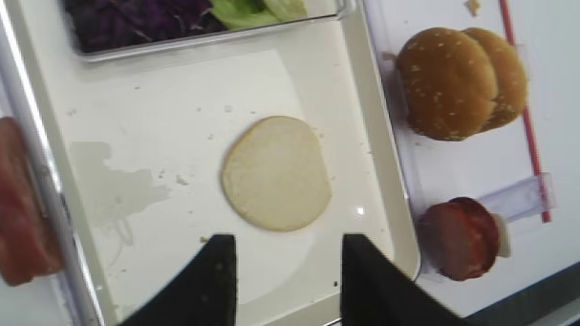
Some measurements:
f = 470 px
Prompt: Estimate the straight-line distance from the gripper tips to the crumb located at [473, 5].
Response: My estimate: 415mm.

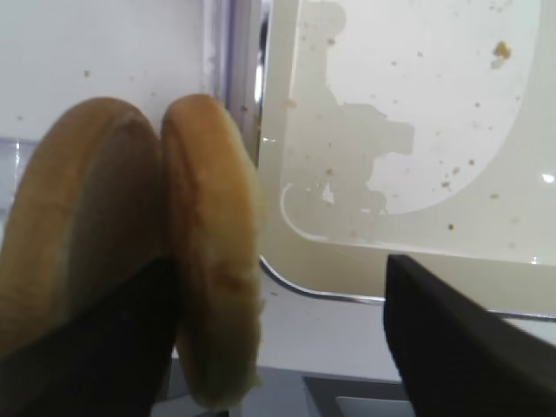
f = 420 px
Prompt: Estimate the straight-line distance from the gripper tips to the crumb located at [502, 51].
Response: My estimate: 110mm.

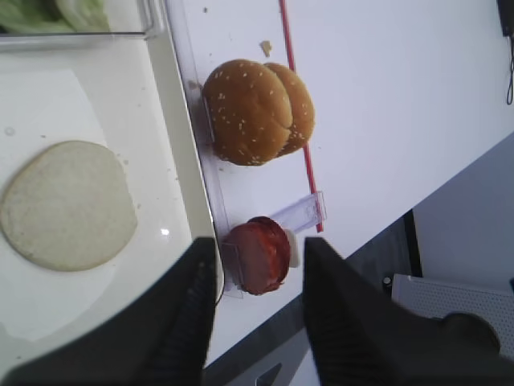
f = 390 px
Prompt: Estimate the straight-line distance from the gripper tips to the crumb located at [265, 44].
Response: My estimate: 354mm.

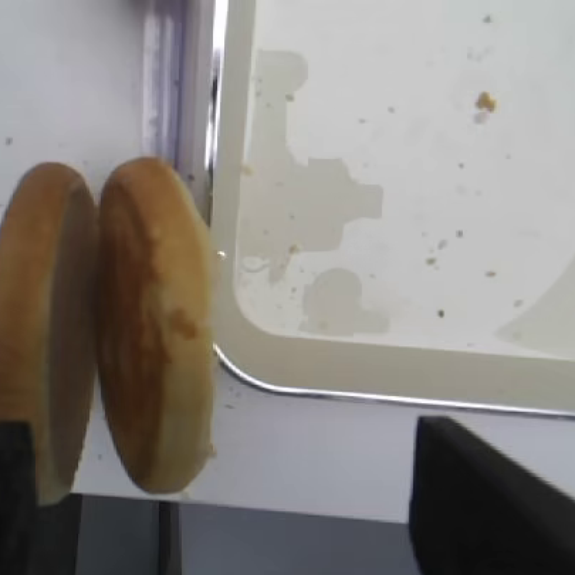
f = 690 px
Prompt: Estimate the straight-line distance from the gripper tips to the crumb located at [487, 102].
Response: My estimate: 150mm.

